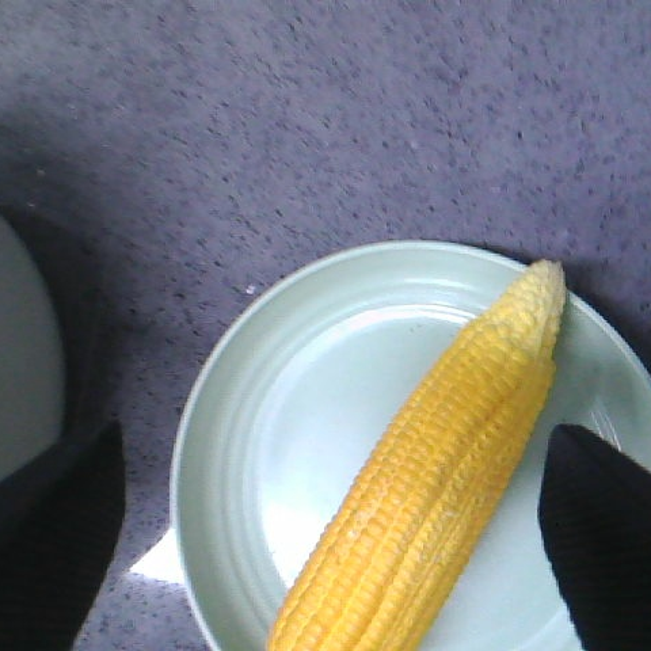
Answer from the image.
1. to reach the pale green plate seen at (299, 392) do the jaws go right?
no
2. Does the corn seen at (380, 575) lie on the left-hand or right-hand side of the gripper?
right
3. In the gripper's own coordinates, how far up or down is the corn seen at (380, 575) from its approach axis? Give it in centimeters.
down: 8 centimeters
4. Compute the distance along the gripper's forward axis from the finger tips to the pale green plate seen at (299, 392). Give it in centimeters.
16 centimeters
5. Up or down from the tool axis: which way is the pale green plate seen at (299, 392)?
down
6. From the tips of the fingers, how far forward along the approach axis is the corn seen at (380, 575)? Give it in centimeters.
6 centimeters
